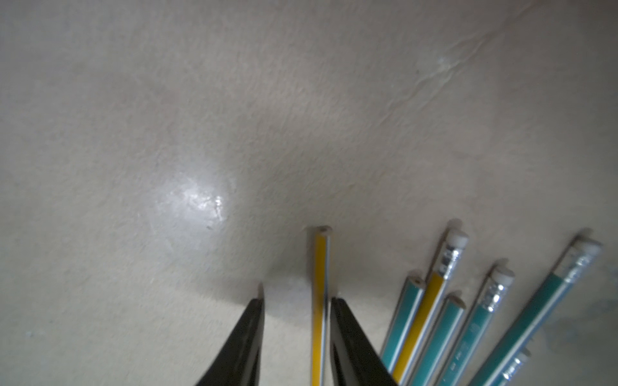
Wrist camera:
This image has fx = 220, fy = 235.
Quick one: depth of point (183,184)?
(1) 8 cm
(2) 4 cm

(1) 8 cm

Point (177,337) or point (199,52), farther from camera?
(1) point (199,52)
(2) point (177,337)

(2) point (177,337)

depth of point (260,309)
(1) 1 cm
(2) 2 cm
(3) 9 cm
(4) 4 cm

(3) 9 cm

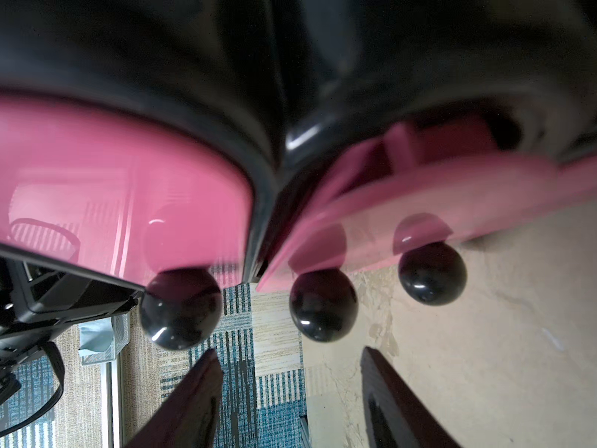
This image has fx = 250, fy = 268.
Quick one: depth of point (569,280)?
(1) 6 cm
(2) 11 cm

(2) 11 cm

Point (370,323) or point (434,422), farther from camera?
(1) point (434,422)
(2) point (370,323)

(2) point (370,323)

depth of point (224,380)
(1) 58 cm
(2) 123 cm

(1) 58 cm

